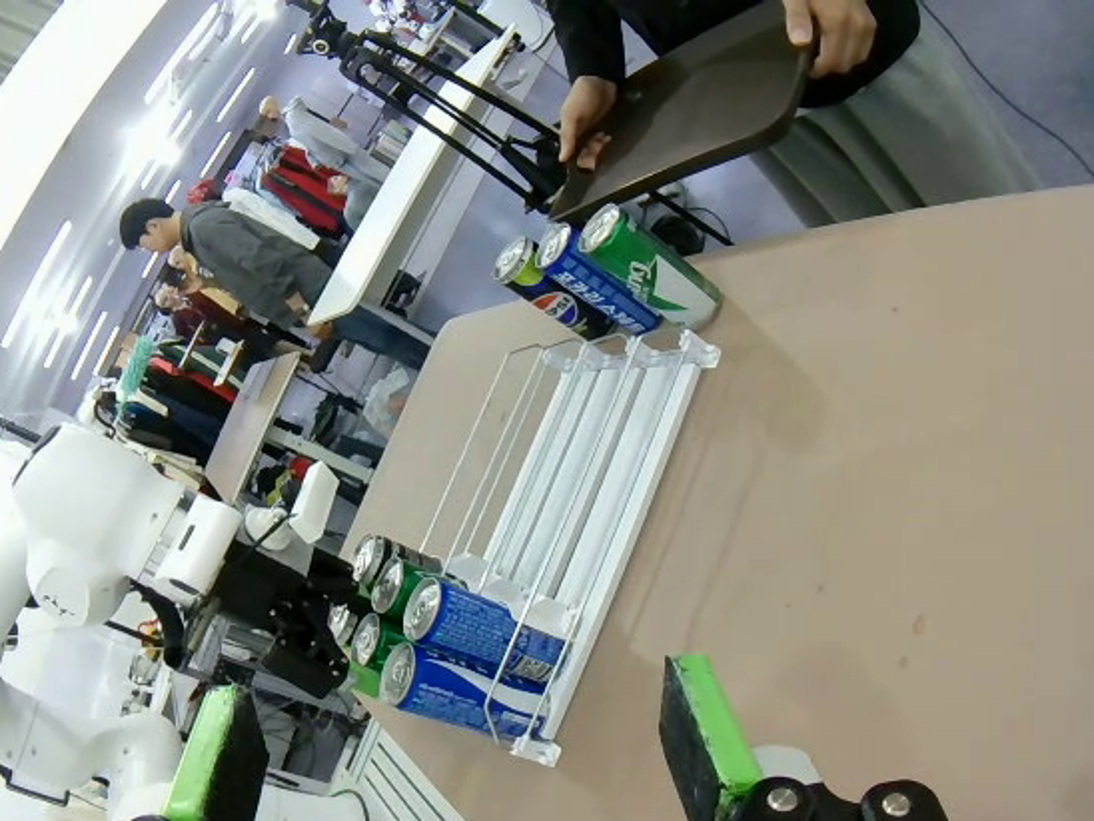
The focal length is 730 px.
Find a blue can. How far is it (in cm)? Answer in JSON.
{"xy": [559, 258], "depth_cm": 63.8}
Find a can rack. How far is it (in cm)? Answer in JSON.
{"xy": [573, 470], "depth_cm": 70.2}
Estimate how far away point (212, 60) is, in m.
3.905
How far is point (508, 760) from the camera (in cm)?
61.3
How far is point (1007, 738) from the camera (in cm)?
28.5
